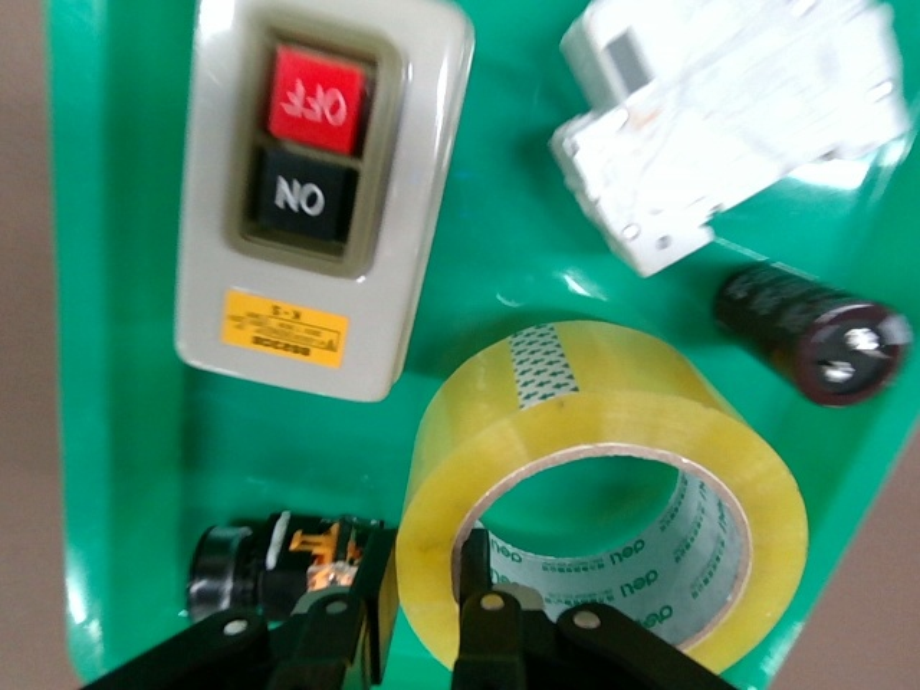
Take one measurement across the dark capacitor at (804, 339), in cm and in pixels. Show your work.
True size ≈ 2.8 cm
Edge pixels: (789, 380), (826, 286)
Apparent size = √((826 − 789)² + (380 − 286)²) = 101 px
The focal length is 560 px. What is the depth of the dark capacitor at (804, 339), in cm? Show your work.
Depth = focal length × true size ÷ apparent size = 560 × 2.8 ÷ 101 = 15.5 cm
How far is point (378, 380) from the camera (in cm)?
14.5
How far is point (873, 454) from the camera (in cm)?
17.9
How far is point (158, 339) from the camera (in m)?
0.18
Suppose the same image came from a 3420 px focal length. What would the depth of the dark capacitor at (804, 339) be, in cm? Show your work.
Depth = focal length × true size ÷ apparent size = 3420 × 2.8 ÷ 101 = 94.8 cm
